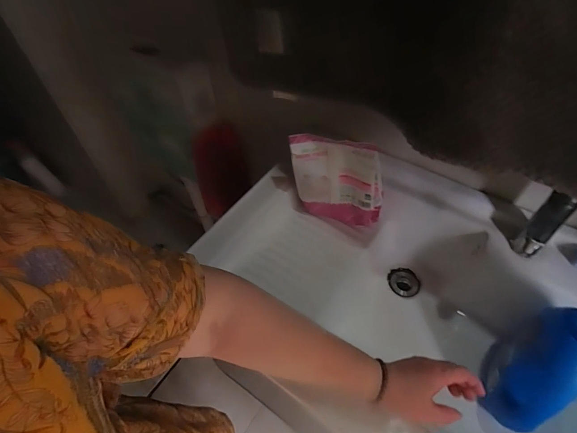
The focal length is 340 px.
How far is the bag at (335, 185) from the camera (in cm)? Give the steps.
Opposite edges: (294, 180), (381, 180)
Real size ≈ 16.9 cm
Size in pixels = 381 − 294 = 87 px
Distance from the camera = focal length × real size ÷ size in pixels = 340 × 16.9 ÷ 87 = 66.0 cm
